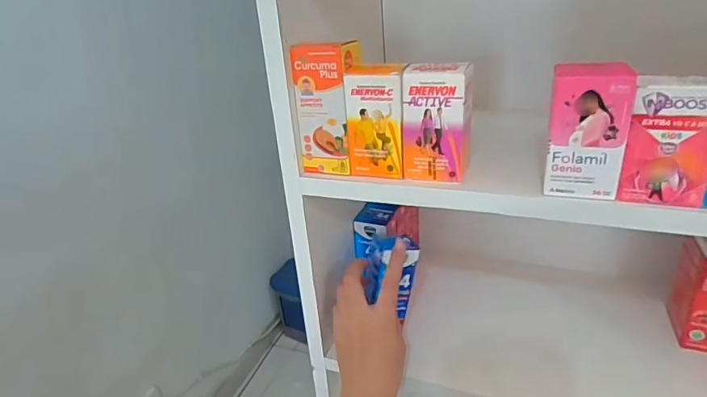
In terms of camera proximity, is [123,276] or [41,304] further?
[123,276]

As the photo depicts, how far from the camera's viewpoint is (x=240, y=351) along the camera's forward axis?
70.47 inches

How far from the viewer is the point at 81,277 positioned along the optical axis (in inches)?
46.90

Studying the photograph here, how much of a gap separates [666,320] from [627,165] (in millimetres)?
311

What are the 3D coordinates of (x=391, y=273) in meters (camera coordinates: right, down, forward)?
(0.037, 0.074, 0.446)

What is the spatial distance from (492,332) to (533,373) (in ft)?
0.19

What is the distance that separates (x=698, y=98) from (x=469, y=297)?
334 millimetres

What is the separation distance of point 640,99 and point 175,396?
5.231 ft

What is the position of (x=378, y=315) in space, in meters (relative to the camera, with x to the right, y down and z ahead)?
(0.024, 0.113, 0.439)

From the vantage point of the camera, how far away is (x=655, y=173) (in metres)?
0.31

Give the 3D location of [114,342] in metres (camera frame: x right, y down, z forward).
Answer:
(-0.677, 0.408, 1.290)

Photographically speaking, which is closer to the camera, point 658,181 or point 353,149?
point 658,181

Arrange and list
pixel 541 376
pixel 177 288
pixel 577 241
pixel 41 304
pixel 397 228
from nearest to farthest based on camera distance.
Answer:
pixel 541 376 → pixel 397 228 → pixel 577 241 → pixel 41 304 → pixel 177 288

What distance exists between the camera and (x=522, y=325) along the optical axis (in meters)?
0.53

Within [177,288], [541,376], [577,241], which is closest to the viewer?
[541,376]

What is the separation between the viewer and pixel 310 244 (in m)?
0.45

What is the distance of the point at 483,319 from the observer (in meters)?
0.53

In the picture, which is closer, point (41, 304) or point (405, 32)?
point (405, 32)

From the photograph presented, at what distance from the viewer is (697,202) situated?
0.31 metres

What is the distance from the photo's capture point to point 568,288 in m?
0.57

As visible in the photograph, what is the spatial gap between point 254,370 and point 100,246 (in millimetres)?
895

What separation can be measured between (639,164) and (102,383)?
1.40m

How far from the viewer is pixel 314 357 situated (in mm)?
515
